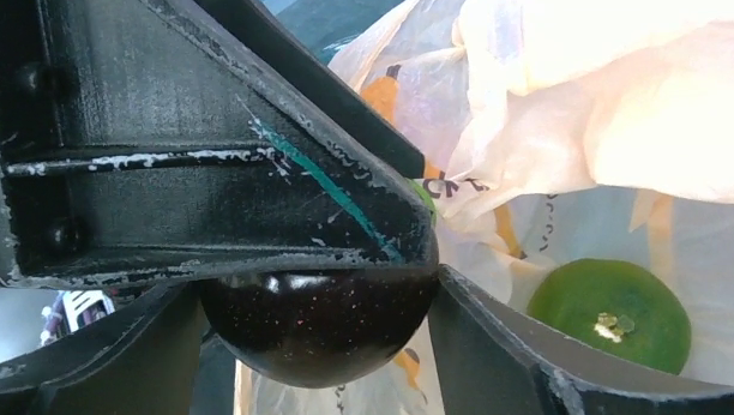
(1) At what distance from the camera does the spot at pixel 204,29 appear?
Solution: It's 8.8 centimetres away.
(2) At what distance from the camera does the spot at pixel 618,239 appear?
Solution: It's 31.8 centimetres away.
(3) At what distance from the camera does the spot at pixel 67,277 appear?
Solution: It's 9.2 centimetres away.
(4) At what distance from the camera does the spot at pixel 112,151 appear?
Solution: It's 9.6 centimetres away.
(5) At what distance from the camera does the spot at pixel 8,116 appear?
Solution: It's 8.6 centimetres away.
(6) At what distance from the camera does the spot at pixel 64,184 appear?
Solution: It's 9.8 centimetres away.
